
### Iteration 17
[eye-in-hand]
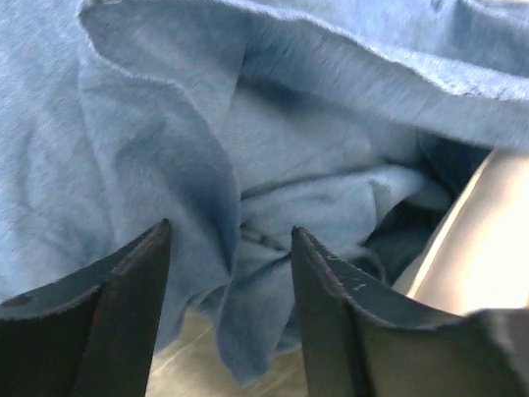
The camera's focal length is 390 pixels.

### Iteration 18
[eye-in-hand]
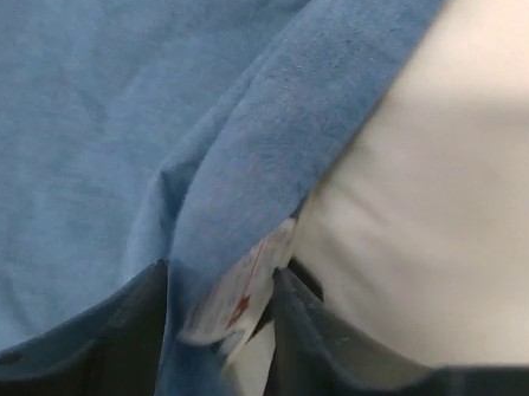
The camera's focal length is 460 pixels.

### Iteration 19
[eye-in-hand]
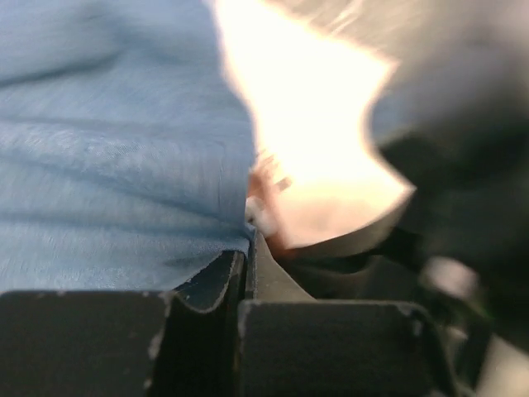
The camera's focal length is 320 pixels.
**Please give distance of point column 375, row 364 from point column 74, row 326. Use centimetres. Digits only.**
2.9

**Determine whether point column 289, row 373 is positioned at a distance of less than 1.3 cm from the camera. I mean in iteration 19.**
no

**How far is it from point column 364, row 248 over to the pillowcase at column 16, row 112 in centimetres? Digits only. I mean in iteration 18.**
16.2

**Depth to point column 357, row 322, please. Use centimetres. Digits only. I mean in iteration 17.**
6.3

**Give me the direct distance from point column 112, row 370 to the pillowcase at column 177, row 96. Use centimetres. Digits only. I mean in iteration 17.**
9.6

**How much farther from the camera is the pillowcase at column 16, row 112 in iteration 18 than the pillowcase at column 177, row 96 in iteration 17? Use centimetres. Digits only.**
6.0

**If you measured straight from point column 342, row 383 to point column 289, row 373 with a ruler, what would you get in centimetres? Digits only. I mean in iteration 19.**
0.5

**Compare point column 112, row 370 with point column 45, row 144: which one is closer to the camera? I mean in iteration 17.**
point column 112, row 370

